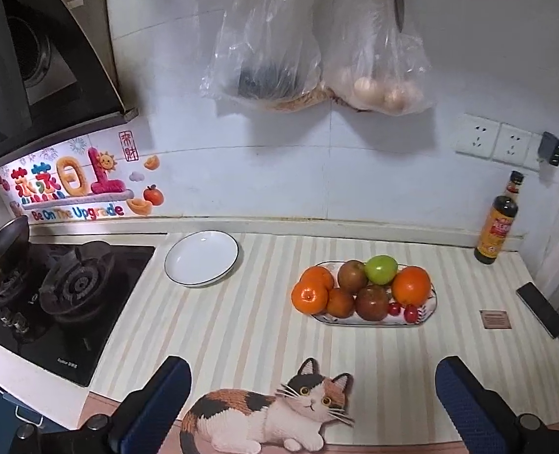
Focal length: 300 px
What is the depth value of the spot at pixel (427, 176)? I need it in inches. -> About 23.1 inches.
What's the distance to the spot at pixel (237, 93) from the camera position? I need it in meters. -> About 0.429 meters.
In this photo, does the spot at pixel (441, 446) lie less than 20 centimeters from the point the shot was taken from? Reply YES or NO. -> NO.
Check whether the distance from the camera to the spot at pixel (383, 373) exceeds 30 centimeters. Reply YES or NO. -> YES.
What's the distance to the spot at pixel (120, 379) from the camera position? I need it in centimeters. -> About 45.5 centimeters.
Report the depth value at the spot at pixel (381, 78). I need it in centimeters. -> About 39.1 centimeters.
